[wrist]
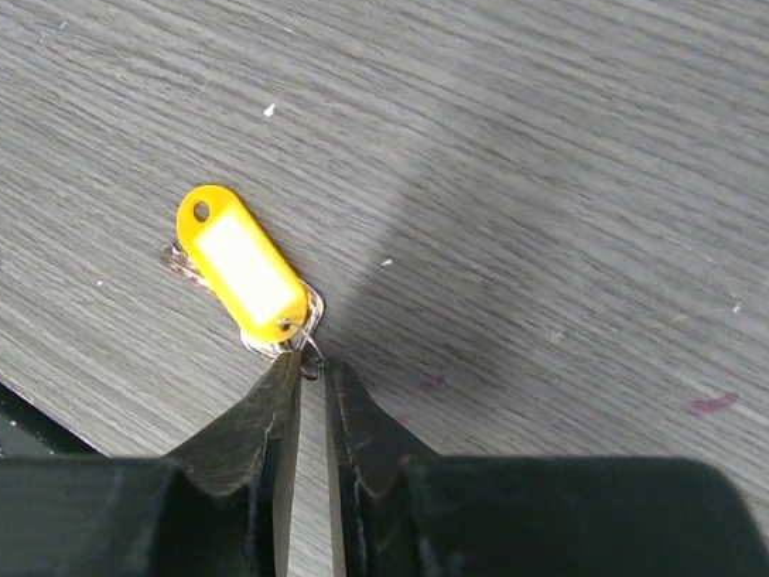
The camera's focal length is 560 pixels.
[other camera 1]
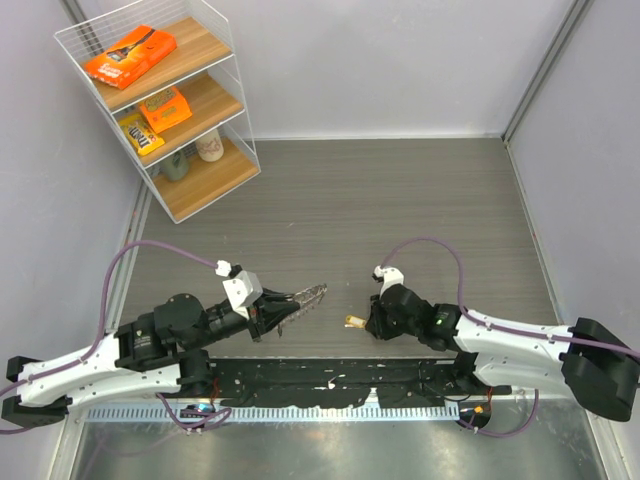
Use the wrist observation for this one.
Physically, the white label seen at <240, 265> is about 3.1 cm in length.
